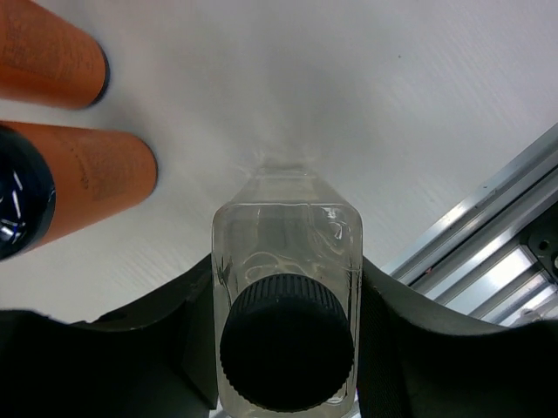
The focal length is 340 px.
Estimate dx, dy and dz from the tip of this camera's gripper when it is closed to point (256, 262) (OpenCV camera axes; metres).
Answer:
(-0.010, -0.002, -0.038)

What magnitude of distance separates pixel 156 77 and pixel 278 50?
8.9 centimetres

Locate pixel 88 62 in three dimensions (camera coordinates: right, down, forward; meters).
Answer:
(-0.122, -0.093, 0.211)

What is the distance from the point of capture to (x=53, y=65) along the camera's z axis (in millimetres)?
180

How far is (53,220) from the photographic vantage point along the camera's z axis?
13.5cm

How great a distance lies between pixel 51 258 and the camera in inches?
10.45

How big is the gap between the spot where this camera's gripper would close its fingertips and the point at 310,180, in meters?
0.112

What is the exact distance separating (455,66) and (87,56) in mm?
248

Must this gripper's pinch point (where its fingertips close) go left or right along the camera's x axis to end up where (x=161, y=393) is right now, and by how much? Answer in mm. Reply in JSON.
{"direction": "left", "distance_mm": 27}

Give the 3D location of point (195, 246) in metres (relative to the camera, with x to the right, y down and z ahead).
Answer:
(-0.068, 0.028, 0.265)

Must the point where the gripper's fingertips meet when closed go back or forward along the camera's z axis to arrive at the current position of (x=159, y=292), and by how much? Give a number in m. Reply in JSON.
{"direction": "back", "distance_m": 0.056}

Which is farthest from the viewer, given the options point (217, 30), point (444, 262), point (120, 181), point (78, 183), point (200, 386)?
point (444, 262)

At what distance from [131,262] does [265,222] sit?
0.197 metres

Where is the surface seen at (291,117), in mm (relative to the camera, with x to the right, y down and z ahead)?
(6, -67, 248)

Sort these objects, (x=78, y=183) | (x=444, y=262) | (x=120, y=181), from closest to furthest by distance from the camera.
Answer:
(x=78, y=183), (x=120, y=181), (x=444, y=262)

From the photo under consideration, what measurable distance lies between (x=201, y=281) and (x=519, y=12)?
0.927 ft

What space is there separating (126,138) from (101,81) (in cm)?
4.4

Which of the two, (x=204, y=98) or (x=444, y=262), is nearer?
(x=204, y=98)

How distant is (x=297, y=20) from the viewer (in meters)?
0.235

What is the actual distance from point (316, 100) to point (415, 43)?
0.262ft

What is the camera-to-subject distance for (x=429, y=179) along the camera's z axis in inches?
10.17

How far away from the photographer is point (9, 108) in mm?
243

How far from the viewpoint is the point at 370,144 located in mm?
252

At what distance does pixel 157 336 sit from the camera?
0.067 meters

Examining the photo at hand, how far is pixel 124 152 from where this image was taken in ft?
0.672

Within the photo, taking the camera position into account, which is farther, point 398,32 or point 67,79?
point 398,32

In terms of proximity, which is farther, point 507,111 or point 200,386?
point 507,111
